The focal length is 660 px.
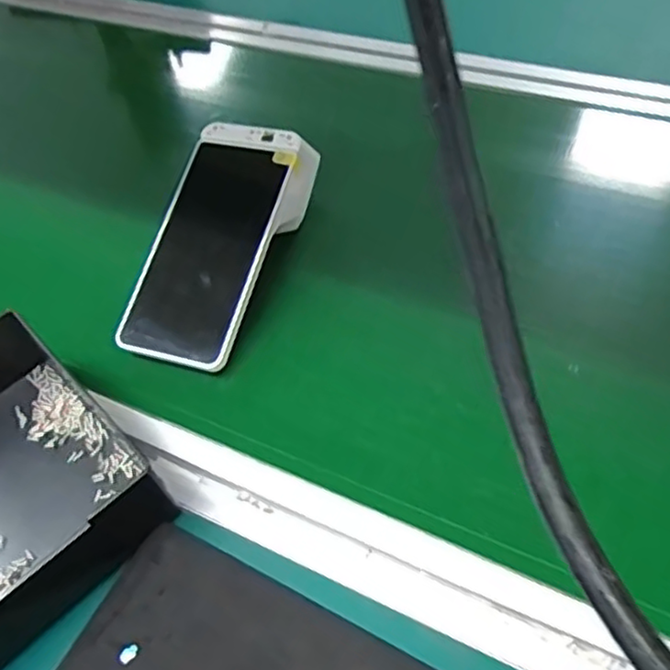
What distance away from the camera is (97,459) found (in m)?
0.388

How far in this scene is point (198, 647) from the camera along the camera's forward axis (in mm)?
318

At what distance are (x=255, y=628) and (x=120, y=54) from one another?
83.3cm

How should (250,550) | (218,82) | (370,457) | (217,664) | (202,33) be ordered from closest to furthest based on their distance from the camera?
(217,664), (250,550), (370,457), (202,33), (218,82)

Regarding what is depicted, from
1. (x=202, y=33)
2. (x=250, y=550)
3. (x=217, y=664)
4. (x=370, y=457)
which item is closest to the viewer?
(x=217, y=664)

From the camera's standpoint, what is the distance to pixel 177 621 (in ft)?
1.070

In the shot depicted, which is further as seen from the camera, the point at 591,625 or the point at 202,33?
the point at 202,33

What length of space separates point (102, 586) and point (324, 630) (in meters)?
0.124

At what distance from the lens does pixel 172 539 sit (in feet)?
1.162

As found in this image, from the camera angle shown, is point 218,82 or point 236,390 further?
point 218,82

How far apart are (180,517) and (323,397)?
11.3 centimetres

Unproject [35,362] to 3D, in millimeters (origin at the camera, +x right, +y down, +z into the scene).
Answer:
(-197, 19, 431)

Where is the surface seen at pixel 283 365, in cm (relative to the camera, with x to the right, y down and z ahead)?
(-3.4, 2.1, 43.2)

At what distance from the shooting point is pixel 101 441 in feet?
1.304

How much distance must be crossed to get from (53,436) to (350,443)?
184mm

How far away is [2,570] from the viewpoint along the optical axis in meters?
0.357

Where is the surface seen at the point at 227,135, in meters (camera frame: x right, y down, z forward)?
(-0.080, -0.148, 0.491)

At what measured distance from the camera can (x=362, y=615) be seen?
329 mm

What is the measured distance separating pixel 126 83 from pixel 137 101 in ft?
0.114

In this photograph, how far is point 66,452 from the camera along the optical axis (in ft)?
1.296

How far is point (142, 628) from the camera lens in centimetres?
32.7

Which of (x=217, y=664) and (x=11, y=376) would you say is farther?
(x=11, y=376)

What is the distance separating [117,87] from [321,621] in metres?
0.872
